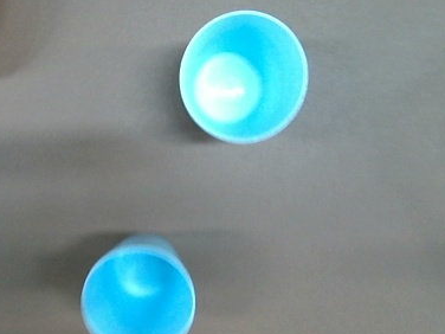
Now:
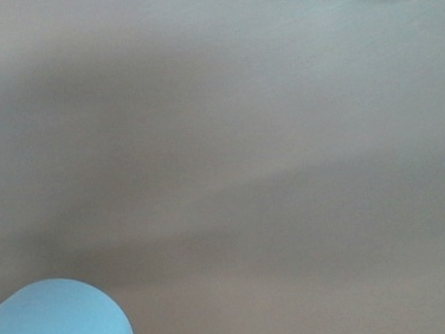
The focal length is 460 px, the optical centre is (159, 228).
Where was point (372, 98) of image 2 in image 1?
[157, 204]
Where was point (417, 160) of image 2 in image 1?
[184, 249]
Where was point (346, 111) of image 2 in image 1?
[140, 209]
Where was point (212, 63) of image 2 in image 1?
[57, 162]
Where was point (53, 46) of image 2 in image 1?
out of view
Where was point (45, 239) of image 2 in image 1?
out of view
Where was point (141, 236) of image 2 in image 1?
out of view
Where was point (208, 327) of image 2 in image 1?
out of view
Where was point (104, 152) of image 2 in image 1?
out of view
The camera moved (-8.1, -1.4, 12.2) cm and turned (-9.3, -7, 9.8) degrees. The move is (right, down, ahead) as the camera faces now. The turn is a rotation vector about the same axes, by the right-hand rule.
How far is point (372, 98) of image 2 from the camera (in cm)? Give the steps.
In image 1: (157, 204)
Lens distortion: small
With the camera's turn undone = (157, 204) rotated by (9.3, 7, -9.8) degrees = (203, 124)
Parallax in x = 203 - 372 = -169 px
Pixels from centre = 203 - 159 = 44 px
Depth = (focal length · move right - pixels from centre · move ahead) / parallax = (460 · (-8.1) - 44 · 12.2) / (-169) = (-3726 - 536.8) / (-169) = -4262.8 / (-169) = 25.2 cm
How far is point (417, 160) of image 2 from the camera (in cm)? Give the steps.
In image 1: (184, 249)
Lens distortion: small
With the camera's turn undone = (184, 249) rotated by (9.3, 7, -9.8) degrees = (238, 165)
Parallax in x = 238 - 417 = -179 px
Pixels from centre = 238 - 159 = 79 px
Depth = (focal length · move right - pixels from centre · move ahead) / parallax = (460 · (-8.1) - 79 · 12.2) / (-179) = (-3726 - 963.8) / (-179) = -4689.8 / (-179) = 26.2 cm
